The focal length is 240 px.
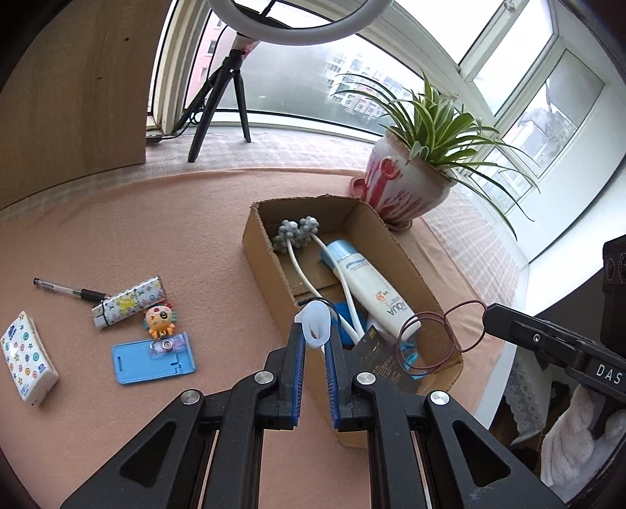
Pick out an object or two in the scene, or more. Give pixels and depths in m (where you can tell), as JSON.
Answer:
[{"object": "tissue pack", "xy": [26, 358]}, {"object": "hair tie", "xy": [438, 341]}, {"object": "pink cloth", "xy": [176, 219], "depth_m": 0.253}, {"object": "patterned lighter", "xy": [129, 304], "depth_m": 0.162}, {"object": "blue phone stand", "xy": [153, 358], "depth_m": 0.161}, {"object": "small translucent white cap", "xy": [316, 325], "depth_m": 0.111}]

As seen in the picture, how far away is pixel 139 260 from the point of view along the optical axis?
8.10 inches

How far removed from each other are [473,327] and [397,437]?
0.439 meters

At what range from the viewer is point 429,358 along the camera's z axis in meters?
0.270

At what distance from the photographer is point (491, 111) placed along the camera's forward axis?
815 mm

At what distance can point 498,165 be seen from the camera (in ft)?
0.983

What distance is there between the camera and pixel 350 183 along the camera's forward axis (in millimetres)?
442

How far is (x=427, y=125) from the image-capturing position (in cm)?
25.0

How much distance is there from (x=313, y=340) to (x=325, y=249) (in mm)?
176

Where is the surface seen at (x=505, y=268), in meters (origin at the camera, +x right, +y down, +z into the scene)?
(0.709, 0.005, 0.684)

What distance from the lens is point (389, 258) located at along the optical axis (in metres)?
0.306

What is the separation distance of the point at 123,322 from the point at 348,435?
0.741 feet

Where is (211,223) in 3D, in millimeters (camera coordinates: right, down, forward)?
(-126, -53, 272)

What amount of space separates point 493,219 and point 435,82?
3.173 ft

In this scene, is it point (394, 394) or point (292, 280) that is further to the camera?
point (292, 280)

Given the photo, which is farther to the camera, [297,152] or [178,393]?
[297,152]

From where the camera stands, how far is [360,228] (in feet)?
1.092

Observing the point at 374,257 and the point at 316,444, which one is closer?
the point at 316,444
